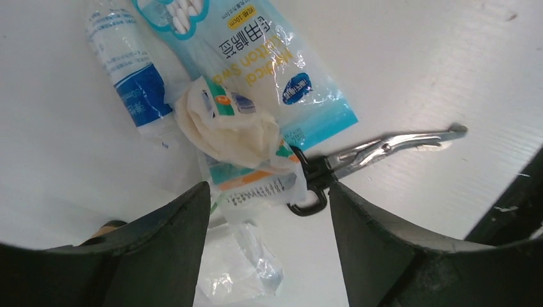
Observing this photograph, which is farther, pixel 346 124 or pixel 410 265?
pixel 346 124

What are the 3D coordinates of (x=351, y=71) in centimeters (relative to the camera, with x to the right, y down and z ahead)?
(5.4, -5.9, 19.2)

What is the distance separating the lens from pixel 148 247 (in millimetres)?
74

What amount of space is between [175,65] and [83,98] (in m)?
0.091

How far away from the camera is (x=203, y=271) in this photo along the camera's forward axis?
10.11 inches

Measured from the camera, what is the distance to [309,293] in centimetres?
27.1

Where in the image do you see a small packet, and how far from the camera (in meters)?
(237, 131), 0.176 meters

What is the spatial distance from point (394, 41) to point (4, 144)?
349 mm

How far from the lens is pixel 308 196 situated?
23.1cm

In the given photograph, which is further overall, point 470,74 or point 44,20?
point 44,20

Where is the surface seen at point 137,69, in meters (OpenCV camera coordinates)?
(-0.094, -0.060, 0.189)

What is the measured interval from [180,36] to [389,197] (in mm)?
197

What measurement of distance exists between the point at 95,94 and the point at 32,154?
0.098 metres

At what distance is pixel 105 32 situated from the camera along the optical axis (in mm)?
178

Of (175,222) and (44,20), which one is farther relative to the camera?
(44,20)

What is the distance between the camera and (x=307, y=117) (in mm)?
202

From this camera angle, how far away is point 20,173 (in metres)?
0.267

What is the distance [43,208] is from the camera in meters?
0.279
